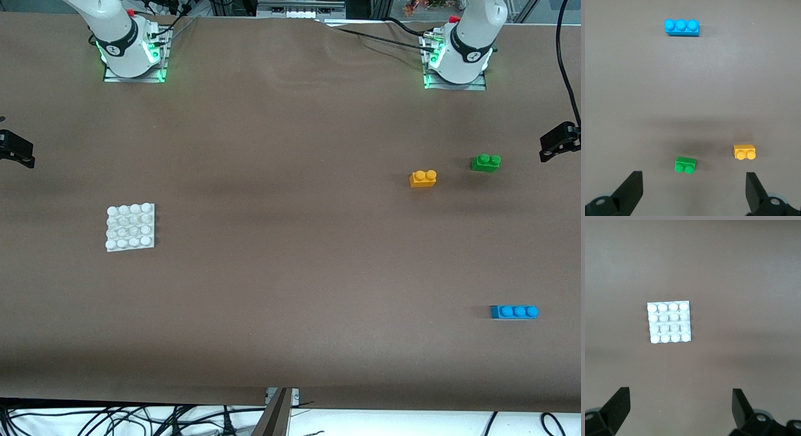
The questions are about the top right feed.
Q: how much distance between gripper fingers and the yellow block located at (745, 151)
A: 40.2 cm
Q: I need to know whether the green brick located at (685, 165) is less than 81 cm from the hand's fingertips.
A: yes
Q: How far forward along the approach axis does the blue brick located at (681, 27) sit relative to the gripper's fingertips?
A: 33.5 cm
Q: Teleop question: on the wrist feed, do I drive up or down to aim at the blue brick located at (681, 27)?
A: up
